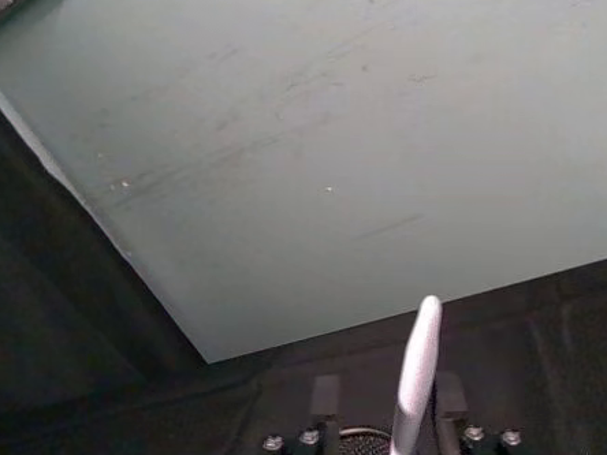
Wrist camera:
Input: distance pixel x=297, y=6 and pixel x=584, y=388
[centimeters]
Output: The distance is about 56.6cm.
Input: distance pixel x=197, y=350 and pixel x=490, y=32
[centimeters]
Output: The distance is about 79.4cm.
Input: distance pixel x=502, y=242 and pixel x=606, y=416
[centimeters]
Output: The distance is about 49.8cm.
Input: In this image, is pixel x=606, y=416 over 10cm away from the camera? (yes/no)
Output: Yes
Input: Relative to the camera, is pixel x=584, y=388 nearer than pixel x=490, y=32? (yes/no)
Output: Yes
Input: Which one's nearer, pixel x=502, y=242 or pixel x=551, y=119?
Output: That's pixel x=551, y=119.
Input: Which is more close to camera, pixel x=197, y=350 or pixel x=297, y=6?
Output: Pixel x=297, y=6 is closest.
